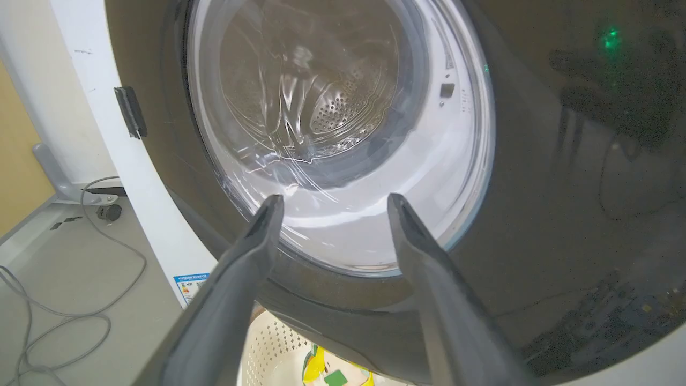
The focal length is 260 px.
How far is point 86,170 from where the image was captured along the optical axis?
858mm

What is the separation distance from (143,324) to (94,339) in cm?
9.6

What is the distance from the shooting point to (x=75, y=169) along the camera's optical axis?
2.787 feet

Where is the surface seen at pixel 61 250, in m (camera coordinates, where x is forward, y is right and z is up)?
(0.722, -0.810, -0.188)

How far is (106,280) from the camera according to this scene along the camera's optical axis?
25.43 inches

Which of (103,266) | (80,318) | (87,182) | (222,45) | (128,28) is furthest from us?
(87,182)

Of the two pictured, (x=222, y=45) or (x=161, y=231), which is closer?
(x=222, y=45)

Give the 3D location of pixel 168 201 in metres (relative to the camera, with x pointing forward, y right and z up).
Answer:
(0.409, -0.272, -0.024)

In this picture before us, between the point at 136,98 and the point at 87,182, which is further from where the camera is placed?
the point at 87,182

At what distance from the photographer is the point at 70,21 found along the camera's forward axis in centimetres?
26.9

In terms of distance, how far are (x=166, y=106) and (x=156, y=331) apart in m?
0.502

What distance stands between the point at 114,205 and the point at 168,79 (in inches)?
30.58

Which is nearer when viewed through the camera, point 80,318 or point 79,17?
point 79,17

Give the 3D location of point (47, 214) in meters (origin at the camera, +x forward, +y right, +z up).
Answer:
(0.811, -0.960, -0.095)

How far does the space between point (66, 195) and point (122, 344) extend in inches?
24.19

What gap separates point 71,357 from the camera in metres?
0.487

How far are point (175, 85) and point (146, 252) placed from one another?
0.623 m

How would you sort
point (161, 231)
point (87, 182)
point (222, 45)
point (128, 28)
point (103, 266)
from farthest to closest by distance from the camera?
point (87, 182) → point (103, 266) → point (161, 231) → point (222, 45) → point (128, 28)

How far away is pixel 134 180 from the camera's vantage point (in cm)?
38.0

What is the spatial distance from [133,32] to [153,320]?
58.3 cm

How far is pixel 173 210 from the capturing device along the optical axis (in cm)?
42.0

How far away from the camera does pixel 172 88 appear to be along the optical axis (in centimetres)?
31.0

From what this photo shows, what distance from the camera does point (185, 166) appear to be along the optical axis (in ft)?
1.148
